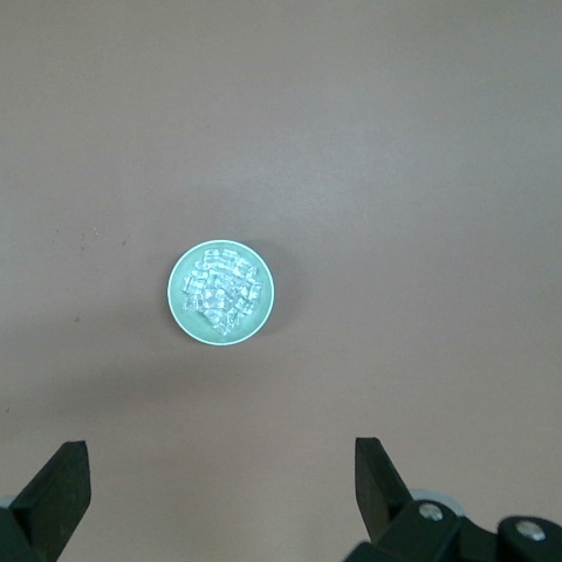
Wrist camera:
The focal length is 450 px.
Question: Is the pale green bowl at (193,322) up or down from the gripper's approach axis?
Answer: Move down.

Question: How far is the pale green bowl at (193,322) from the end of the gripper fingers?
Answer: About 17.3 inches straight-line.

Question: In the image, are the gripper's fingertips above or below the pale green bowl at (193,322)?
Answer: The gripper's fingertips appear below the pale green bowl at (193,322) in the image.

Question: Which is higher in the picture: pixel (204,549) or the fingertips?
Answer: The fingertips are higher in the picture.

